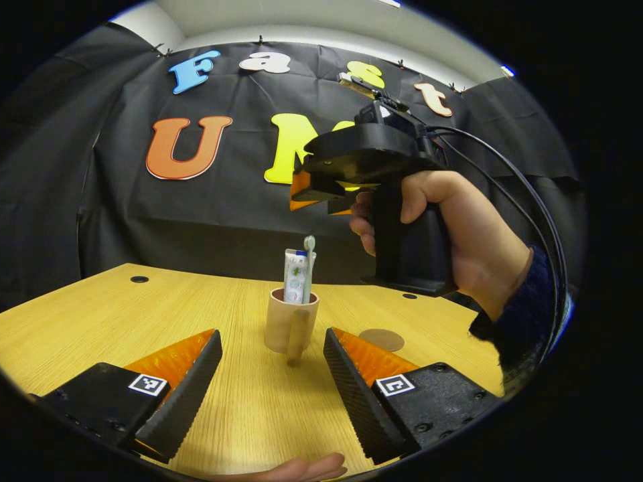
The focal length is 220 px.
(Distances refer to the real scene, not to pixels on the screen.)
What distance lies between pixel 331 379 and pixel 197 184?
63.5 centimetres

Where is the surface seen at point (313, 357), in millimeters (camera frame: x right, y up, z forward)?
(-2, -186, 262)

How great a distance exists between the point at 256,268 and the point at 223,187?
293mm

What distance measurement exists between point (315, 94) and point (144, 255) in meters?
0.881

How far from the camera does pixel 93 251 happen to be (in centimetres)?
41.0

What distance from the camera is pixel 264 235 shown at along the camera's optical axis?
0.611m

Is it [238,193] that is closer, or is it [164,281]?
[164,281]

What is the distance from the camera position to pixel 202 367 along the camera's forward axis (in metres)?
0.086

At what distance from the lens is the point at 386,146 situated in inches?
4.64

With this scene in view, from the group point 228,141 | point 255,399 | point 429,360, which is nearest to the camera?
point 255,399

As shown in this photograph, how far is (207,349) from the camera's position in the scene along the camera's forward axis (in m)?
0.102

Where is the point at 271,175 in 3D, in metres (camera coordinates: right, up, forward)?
(-0.141, 0.225, 0.599)

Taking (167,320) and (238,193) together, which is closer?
(167,320)

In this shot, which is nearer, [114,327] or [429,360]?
[114,327]

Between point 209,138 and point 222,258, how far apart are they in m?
0.444

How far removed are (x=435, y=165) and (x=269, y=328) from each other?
28.8 cm

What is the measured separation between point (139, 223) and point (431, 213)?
0.720 meters

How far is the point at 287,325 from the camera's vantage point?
0.853 feet

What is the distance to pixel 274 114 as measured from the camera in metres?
0.591

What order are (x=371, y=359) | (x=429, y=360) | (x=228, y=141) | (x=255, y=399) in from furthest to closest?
(x=228, y=141), (x=429, y=360), (x=255, y=399), (x=371, y=359)

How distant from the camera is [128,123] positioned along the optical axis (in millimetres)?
406

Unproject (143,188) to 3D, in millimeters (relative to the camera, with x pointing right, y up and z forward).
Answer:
(-543, 199, 477)

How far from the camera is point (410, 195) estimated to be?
141 mm
